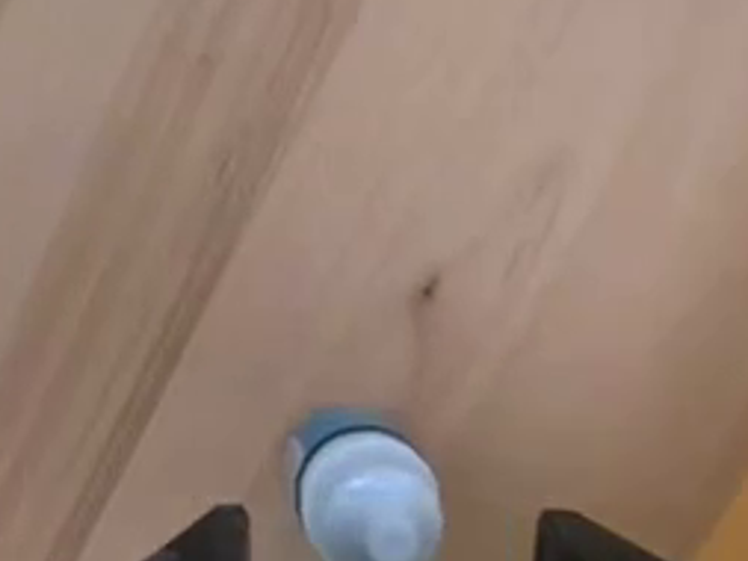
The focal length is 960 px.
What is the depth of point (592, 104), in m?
0.14
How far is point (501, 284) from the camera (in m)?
0.14
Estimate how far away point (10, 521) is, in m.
0.13
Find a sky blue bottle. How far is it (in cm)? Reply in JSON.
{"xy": [365, 497], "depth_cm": 10.9}
